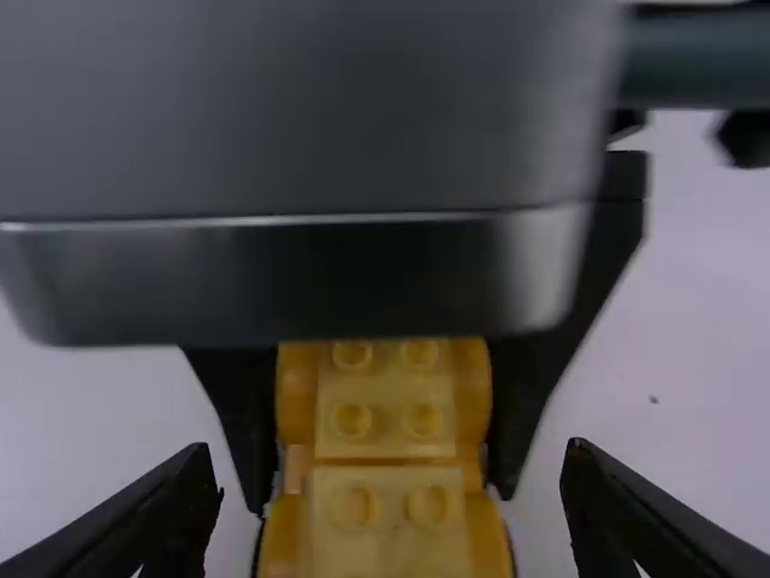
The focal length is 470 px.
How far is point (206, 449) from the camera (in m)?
0.09
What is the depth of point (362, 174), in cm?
2.9
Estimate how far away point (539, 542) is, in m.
0.13
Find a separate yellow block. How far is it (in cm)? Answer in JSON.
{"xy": [378, 523], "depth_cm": 9.4}
